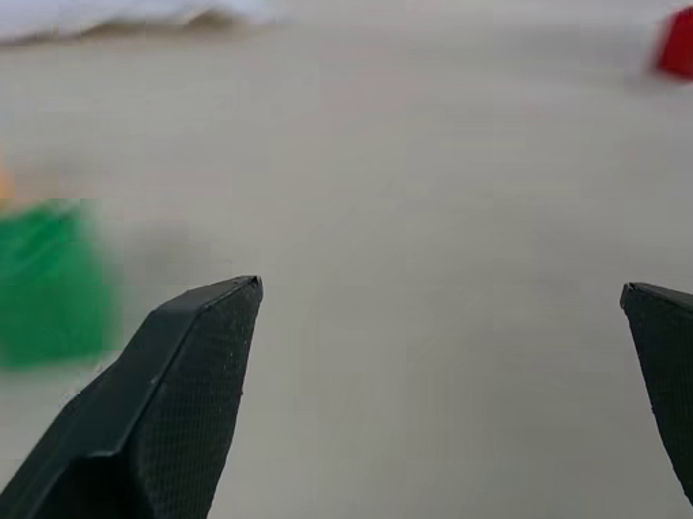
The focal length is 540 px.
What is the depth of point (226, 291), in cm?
8.8
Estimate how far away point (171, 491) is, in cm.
6.4
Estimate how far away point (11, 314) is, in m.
0.145
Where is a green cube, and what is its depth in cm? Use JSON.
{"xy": [33, 284], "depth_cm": 14.3}
